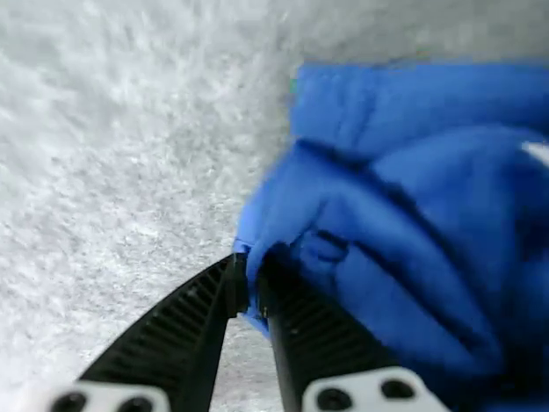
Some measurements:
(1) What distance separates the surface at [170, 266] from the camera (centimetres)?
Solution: 16.7 centimetres
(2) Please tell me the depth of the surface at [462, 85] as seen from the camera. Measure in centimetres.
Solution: 9.6 centimetres
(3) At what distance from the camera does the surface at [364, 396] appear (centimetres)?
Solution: 7.3 centimetres
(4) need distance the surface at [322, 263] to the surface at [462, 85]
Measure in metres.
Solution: 0.063 metres
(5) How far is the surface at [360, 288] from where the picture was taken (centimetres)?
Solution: 12.7 centimetres
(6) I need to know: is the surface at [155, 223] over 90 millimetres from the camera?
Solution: Yes
